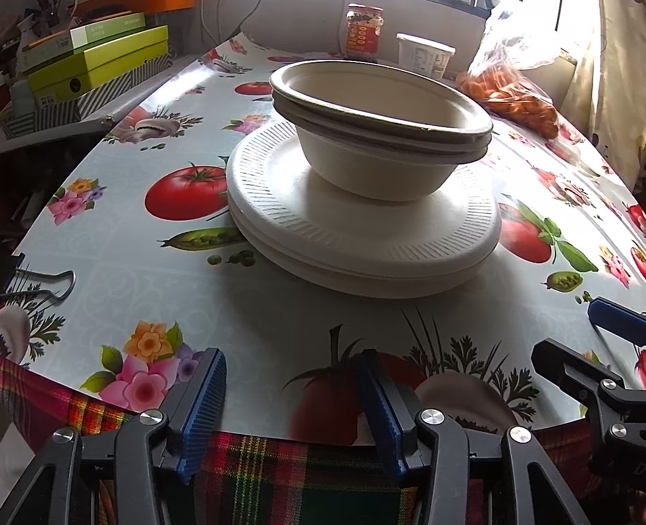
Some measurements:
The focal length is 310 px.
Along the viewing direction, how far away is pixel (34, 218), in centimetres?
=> 53.3
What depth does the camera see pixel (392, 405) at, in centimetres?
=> 8.5
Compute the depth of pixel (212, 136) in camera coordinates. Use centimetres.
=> 26.2
